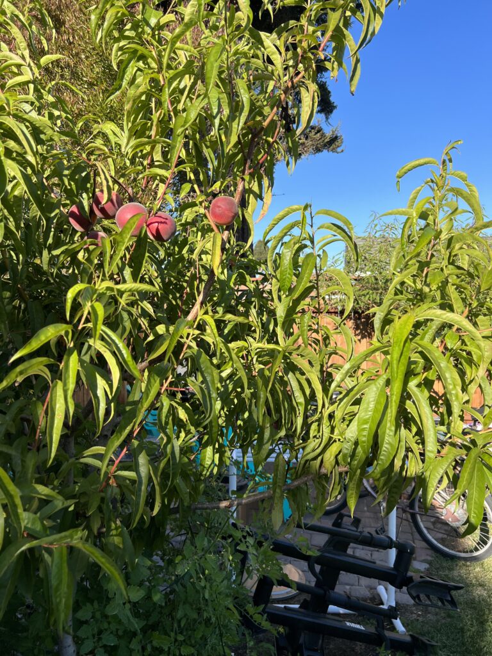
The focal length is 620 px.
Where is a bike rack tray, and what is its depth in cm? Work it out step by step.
Pixel: (434, 592)
Edge pixels: (407, 587), (453, 596)
Size in the image = sqrt((453 - 407)^2 + (596 - 587)^2) = 47 px
Real size: about 16.7 cm
Distance from the camera = focal length * real size / size in the image = 620 * 16.7 / 47 = 220.3 cm
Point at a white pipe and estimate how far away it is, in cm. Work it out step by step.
Pixel: (390, 589)
Edge pixels: (391, 510), (398, 632)
Size in the image = sqrt((398 - 391)^2 + (632 - 510)^2) = 122 px
Real size: about 50.8 cm
Distance from the camera = focal length * real size / size in the image = 620 * 50.8 / 122 = 258.2 cm
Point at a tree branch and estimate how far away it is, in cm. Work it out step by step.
Pixel: (256, 494)
Edge pixels: (172, 513), (347, 469)
Size in the image = sqrt((347 - 172)^2 + (513 - 469)^2) = 180 px
Real size: about 39.4 cm
Distance from the camera = focal length * real size / size in the image = 620 * 39.4 / 180 = 135.7 cm
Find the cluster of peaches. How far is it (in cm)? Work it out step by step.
Pixel: (151, 223)
Edge pixels: (68, 219), (237, 213)
Size in the image = sqrt((237 - 68)^2 + (219 - 213)^2) = 169 px
Real size: about 33.4 cm
Distance from the camera = focal length * real size / size in the image = 620 * 33.4 / 169 = 122.5 cm
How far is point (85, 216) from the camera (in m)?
1.250
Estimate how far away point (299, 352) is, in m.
1.227
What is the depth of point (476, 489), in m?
1.066
